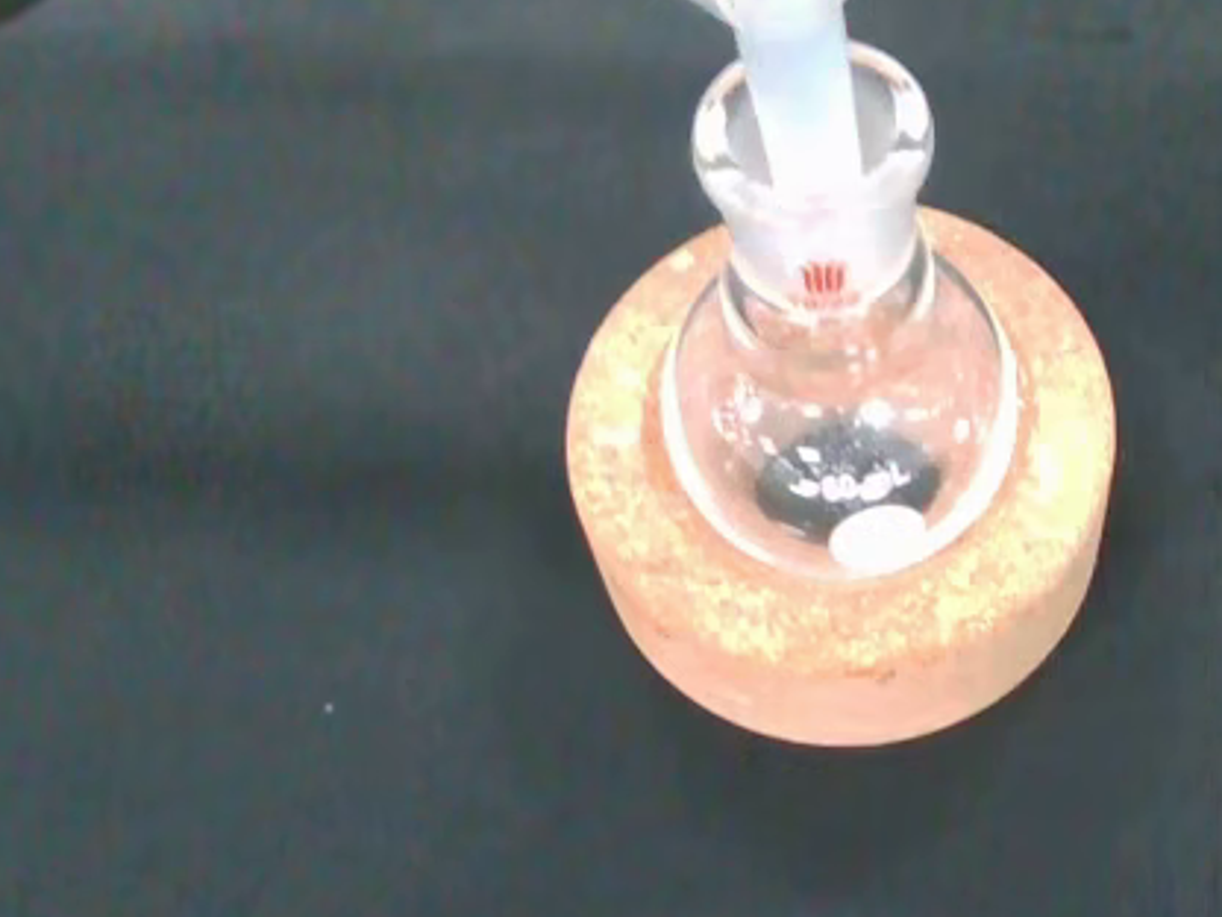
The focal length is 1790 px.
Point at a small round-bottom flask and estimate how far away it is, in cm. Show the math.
Pixel: (838, 398)
Edges: (678, 340), (977, 296)
Span in the image = sqrt((977 - 678)**2 + (340 - 296)**2) = 302 px
Actual span ~ 4.1 cm
Distance from the camera = focal length * actual span / span in the image = 1790 * 4.1 / 302 = 24.3 cm
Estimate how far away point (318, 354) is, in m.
0.30
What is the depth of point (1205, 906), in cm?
25.4
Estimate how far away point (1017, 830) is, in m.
0.26
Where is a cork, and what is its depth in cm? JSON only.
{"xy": [800, 659], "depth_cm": 24.2}
